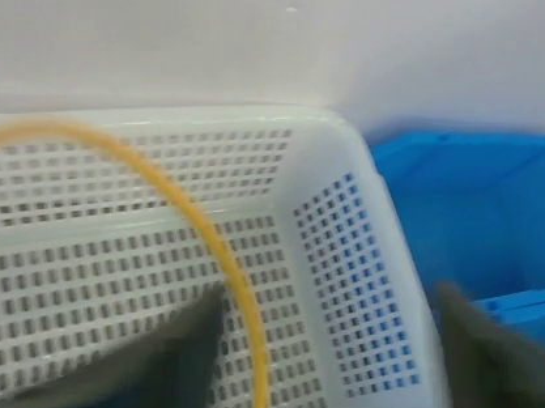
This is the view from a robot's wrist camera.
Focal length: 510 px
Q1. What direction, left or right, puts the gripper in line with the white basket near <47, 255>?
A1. left

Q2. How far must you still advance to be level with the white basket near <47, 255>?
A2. roughly 13.5 centimetres

